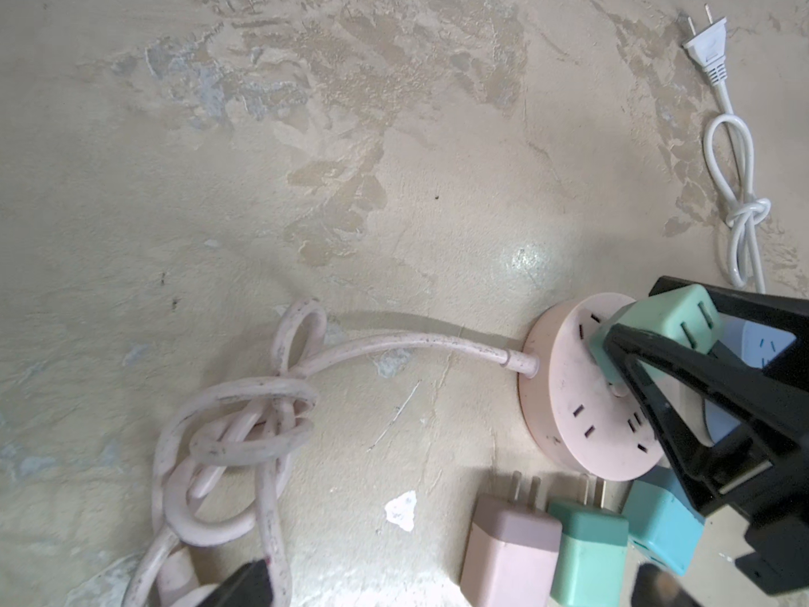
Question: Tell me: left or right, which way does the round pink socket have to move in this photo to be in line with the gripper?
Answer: Left

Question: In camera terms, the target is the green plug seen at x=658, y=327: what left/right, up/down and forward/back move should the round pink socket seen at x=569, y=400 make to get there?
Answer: Right by 2.9 cm, up by 3.7 cm, back by 3.6 cm

